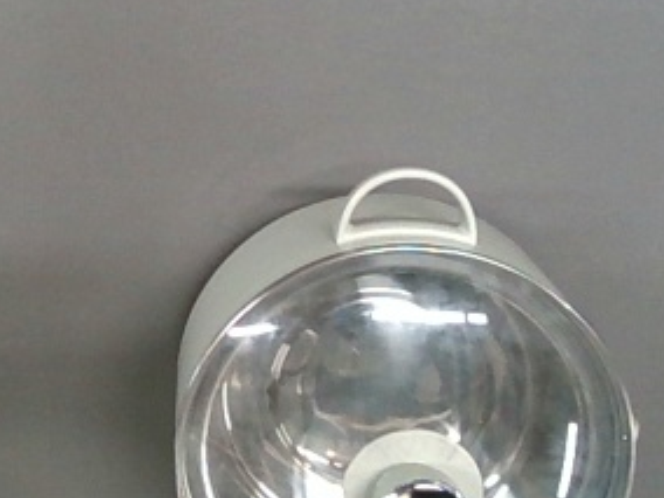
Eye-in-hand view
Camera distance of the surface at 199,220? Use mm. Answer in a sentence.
The distance between the lens and the surface at 199,220 is 581 mm.
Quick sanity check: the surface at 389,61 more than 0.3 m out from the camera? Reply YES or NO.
YES
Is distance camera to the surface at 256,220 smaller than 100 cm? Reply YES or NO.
YES
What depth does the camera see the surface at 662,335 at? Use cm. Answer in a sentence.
The distance between the lens and the surface at 662,335 is 63.8 cm.
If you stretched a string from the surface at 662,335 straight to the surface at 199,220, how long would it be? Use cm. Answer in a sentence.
The surface at 662,335 and the surface at 199,220 are 31.3 cm apart.
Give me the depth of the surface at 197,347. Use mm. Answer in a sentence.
The surface at 197,347 sits 507 mm from the camera.
